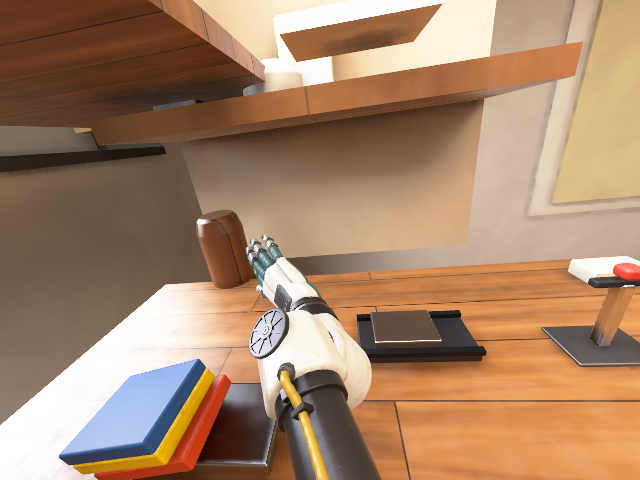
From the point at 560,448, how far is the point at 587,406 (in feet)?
0.305

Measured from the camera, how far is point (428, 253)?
215.2 cm

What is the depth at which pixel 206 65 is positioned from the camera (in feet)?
1.449

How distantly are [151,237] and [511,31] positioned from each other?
2565 millimetres

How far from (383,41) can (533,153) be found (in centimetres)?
192.8

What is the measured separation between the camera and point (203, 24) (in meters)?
0.340

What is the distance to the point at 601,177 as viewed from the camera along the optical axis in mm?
1754

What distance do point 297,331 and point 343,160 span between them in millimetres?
701

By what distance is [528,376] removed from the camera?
407 mm

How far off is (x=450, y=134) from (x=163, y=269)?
1.689 m

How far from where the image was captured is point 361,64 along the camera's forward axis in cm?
69.8

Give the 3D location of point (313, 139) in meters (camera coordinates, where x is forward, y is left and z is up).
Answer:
(0.788, 0.021, 0.327)

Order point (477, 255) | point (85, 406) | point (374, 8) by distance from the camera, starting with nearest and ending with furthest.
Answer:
1. point (374, 8)
2. point (85, 406)
3. point (477, 255)

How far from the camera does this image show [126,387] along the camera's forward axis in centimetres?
40.1

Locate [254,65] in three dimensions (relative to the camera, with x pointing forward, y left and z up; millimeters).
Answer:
(540, 146, 389)

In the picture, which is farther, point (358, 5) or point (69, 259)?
point (69, 259)

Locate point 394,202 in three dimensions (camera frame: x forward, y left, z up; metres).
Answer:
(0.848, -0.261, 0.131)

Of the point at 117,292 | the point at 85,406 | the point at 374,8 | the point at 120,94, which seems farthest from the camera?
the point at 117,292

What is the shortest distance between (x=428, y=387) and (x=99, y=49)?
0.705m

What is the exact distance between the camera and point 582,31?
1.473 meters

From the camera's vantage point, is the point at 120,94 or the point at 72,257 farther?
the point at 72,257

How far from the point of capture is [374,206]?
860mm

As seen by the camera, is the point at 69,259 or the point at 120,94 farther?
the point at 69,259
